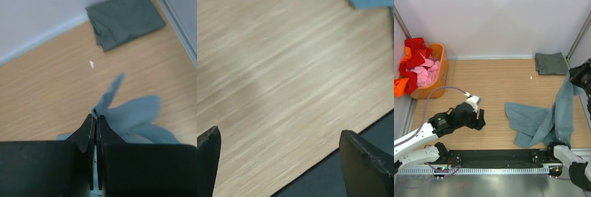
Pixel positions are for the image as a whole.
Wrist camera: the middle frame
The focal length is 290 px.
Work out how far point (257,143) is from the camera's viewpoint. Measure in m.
0.302 m

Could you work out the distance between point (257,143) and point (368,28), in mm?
180 mm

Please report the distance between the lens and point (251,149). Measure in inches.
11.8 in

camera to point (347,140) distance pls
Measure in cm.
13.1 cm

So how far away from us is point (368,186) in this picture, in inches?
4.0 in

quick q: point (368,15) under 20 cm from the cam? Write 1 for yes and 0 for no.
0

